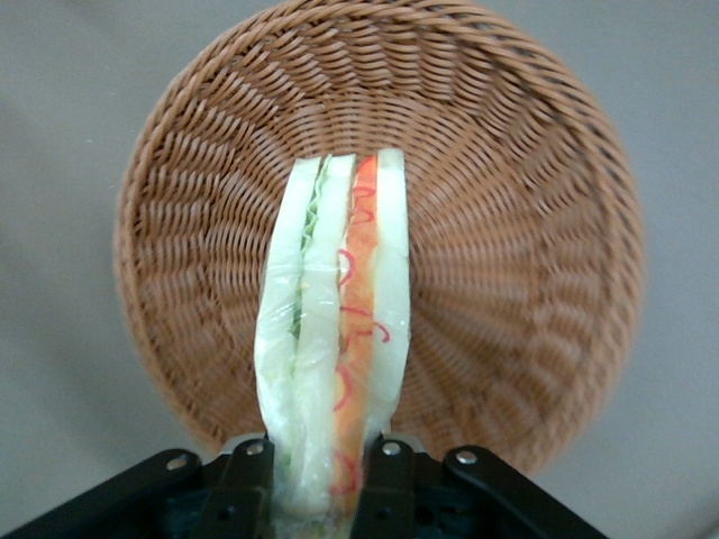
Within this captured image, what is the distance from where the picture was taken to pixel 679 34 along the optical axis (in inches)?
9.60

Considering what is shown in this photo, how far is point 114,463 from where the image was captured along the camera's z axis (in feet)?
1.15

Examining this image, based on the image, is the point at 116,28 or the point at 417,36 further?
the point at 116,28

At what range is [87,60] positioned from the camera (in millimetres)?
306

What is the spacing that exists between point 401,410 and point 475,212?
136 mm

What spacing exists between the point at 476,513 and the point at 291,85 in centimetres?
24.3

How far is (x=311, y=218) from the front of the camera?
0.18 meters

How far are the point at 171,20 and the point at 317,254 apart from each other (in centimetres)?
23.5

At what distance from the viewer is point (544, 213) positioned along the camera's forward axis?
0.25 meters

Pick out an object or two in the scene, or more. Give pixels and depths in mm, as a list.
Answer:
- basket [506,225]: 259 mm
- sandwich [338,326]: 150 mm

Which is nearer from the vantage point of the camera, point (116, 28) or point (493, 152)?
point (493, 152)

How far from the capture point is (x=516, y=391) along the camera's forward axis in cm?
25.6

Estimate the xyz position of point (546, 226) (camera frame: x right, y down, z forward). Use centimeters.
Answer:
(10.7, -2.9, 25.4)

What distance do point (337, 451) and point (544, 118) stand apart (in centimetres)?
18.5

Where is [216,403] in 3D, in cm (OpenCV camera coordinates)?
(-9.5, 8.4, 28.3)

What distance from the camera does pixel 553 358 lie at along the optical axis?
0.799 feet

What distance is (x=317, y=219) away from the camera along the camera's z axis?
177 mm
